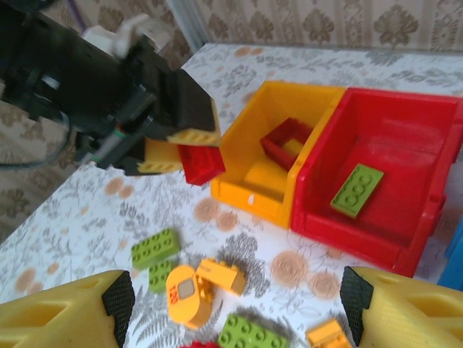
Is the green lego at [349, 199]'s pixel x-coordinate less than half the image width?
no
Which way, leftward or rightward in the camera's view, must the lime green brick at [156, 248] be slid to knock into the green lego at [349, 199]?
rightward
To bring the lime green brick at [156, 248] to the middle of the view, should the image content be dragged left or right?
right
